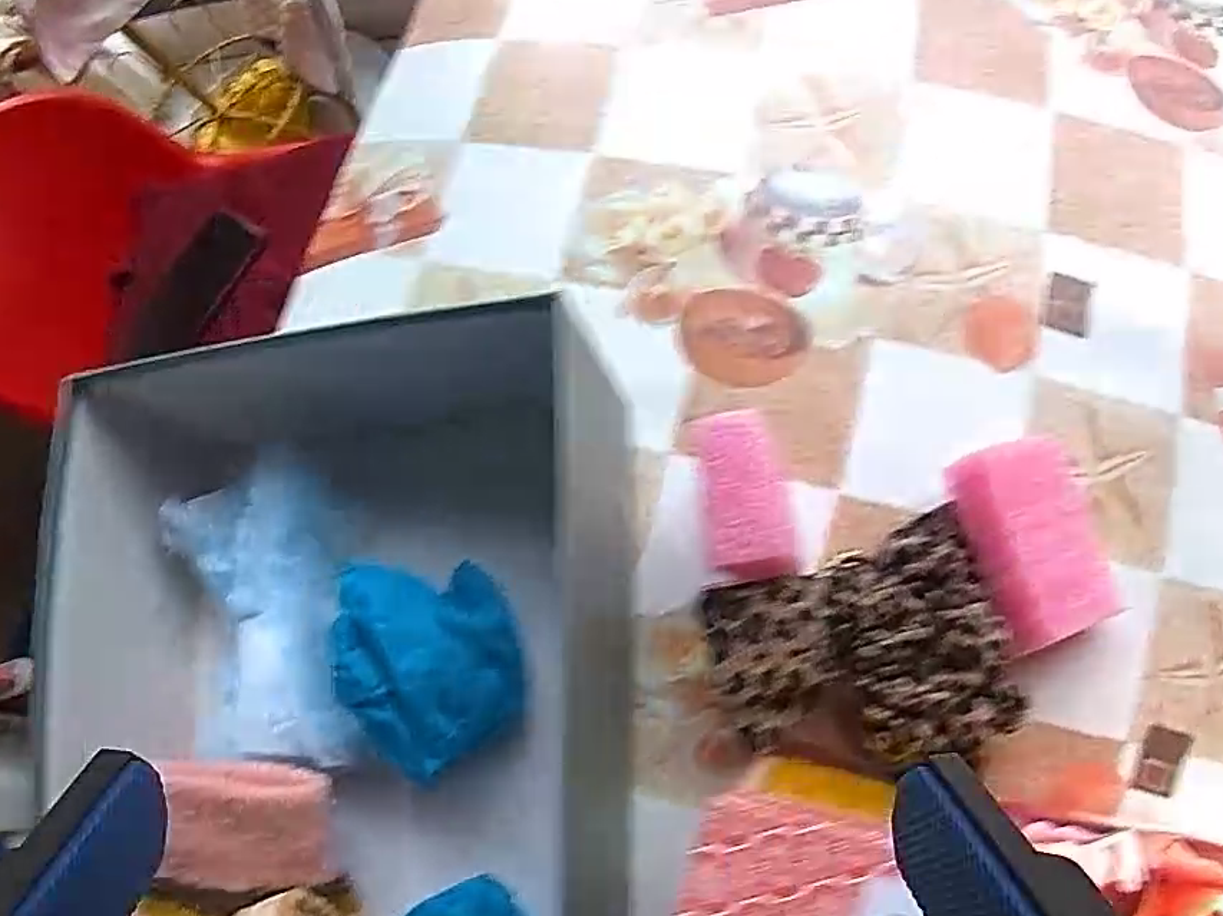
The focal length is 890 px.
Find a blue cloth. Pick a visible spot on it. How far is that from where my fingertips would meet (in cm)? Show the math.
Where the fingertips would meet: pixel (532, 748), depth ~ 12.9 cm
Blue cloth: pixel (425, 665), depth ~ 28.1 cm
Forward = object depth - fingertip depth = 28.1 - 12.9 = 15.2 cm
Right of the fingertips ~ -3.3 cm
Down from the fingertips ~ 1.6 cm
Straight-line distance = sqrt(forward**2 + right**2 + down**2) = sqrt(15.2**2 + (-3.3)**2 + 1.6**2) = 15.6 cm
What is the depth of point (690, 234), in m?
0.352
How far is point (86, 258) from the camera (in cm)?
74.4
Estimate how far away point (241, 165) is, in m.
0.772
